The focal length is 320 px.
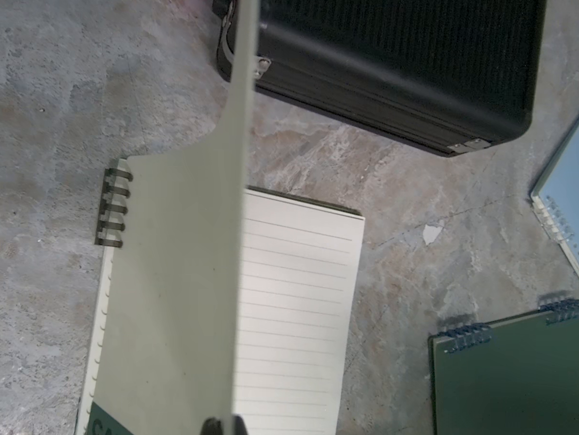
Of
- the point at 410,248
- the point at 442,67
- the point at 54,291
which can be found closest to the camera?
the point at 54,291

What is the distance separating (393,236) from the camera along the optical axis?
0.928 ft

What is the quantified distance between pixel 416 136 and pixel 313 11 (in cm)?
12.4

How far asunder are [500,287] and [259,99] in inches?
10.61

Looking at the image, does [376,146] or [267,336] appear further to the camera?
[376,146]

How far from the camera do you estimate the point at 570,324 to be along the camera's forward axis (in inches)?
14.54

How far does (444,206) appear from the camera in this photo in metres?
0.308

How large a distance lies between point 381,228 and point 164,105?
0.609 feet

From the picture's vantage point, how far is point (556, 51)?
1.244 feet

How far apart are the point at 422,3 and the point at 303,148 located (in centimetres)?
10.1

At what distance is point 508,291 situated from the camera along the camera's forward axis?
338 millimetres

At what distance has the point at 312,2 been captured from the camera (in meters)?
0.184

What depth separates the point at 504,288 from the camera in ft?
1.105

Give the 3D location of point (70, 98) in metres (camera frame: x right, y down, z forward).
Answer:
(-0.132, -0.068, 0.179)

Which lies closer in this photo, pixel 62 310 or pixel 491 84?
pixel 62 310

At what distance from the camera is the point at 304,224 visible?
0.802ft

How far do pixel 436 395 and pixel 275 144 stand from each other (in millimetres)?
237

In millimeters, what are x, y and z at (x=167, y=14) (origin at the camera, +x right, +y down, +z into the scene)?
(-81, -124, 209)

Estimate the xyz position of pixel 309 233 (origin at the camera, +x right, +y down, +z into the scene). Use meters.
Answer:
(0.013, 0.012, 0.246)

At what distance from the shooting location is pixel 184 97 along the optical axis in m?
0.211

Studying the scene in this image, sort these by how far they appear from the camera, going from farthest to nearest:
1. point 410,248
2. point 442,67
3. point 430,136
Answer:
1. point 410,248
2. point 430,136
3. point 442,67

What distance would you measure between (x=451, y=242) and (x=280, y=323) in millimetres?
169

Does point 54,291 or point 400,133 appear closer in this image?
point 54,291
